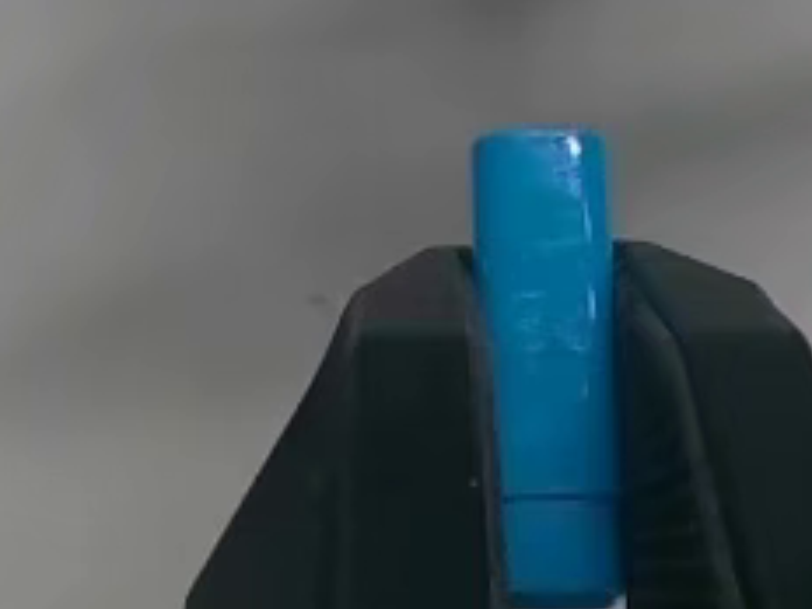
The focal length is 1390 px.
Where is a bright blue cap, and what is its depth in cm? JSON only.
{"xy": [537, 176], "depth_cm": 9.7}
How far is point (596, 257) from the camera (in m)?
0.10
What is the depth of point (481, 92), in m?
0.21
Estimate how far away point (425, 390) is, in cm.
7.6
